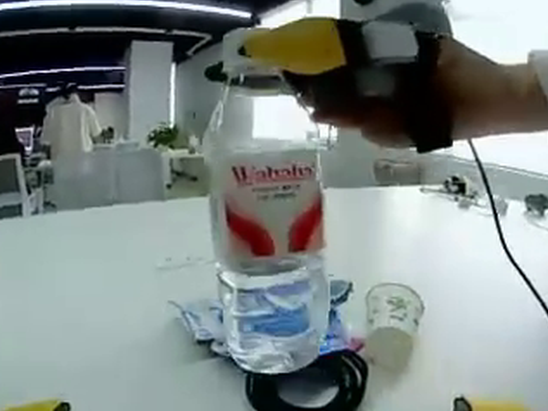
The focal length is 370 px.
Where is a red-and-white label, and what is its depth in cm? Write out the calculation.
Pixel: (268, 196)
Opposite edges: (215, 207), (322, 202)
Size in pixels = √((322 − 215)² + (207 − 202)²) = 107 px
Real size ≈ 4.8 cm
Distance from the camera = focal length × real size ÷ size in pixels = 370 × 4.8 ÷ 107 = 16.6 cm
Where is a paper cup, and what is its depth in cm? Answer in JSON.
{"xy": [395, 308], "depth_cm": 36.7}
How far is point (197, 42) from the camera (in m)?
5.621
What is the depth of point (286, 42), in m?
0.151
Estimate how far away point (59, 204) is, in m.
1.169
